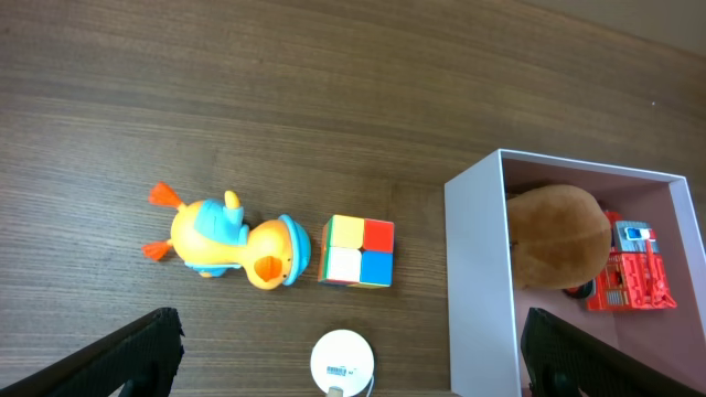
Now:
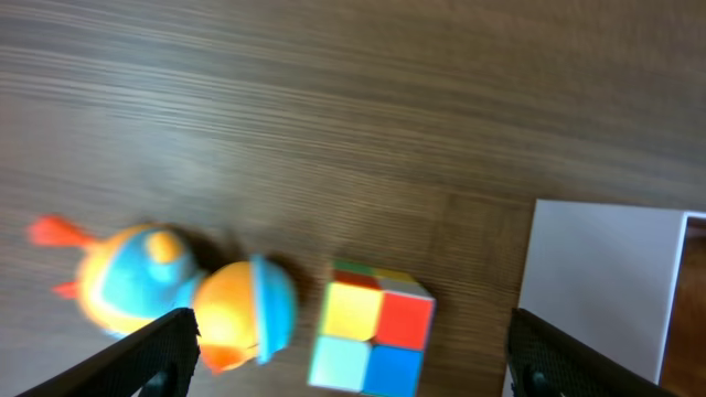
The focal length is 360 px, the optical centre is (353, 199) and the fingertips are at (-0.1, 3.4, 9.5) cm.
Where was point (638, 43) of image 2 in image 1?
[479, 101]
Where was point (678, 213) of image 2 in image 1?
[497, 151]
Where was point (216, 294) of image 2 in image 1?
[265, 228]
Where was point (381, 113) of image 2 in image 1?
[346, 139]
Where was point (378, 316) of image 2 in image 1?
[363, 234]
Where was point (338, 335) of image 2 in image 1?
[340, 246]
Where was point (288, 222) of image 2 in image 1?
[295, 204]
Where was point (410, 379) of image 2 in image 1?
[388, 271]
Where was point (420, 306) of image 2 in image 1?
[387, 226]
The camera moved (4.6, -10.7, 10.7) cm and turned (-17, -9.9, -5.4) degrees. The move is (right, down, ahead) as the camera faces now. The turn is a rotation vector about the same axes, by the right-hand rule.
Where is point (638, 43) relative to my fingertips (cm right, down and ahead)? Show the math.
In image 1: (479, 101)
Lens distortion: small
Without the rotation = (479, 101) rotated by (17, 9.9, 5.4) degrees = (596, -24)
Parallax in y = -24 - 43 = -67 px
Pixels from centre = -24 - 199 = -223 px
Depth = (focal length * move down - pixels from centre * move ahead) / parallax = (360 * (-10.7) - (-223) * 10.7) / (-67) = (-3852 - (-2386.1)) / (-67) = -1465.9 / (-67) = 21.9 cm
Right of the camera ≈ 17.6 cm
Down from the camera ≈ -9.6 cm
From the fingertips = (right, down, depth) - fingertips = (17.6, -9.6, 21.9) - (-0.1, 3.4, 9.5) = (17.7, -13.0, 12.4) cm
Between the fingers? no
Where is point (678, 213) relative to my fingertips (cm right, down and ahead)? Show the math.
In image 1: (497, 151)
Lens distortion: small
Without the rotation = (497, 151) rotated by (17, 9.9, 5.4) degrees = (603, 44)
Parallax in y = 44 - 213 = -169 px
Pixels from centre = 44 - 199 = -155 px
Depth = (focal length * move down - pixels from centre * move ahead) / parallax = (360 * (-10.7) - (-155) * 10.7) / (-169) = (-3852 - (-1658.5)) / (-169) = -2193.5 / (-169) = 13.0 cm
Right of the camera ≈ 11.9 cm
Down from the camera ≈ 0.5 cm
From the fingertips = (right, down, depth) - fingertips = (11.9, 0.5, 13.0) - (-0.1, 3.4, 9.5) = (12.0, -2.9, 3.5) cm
Between the fingers? no
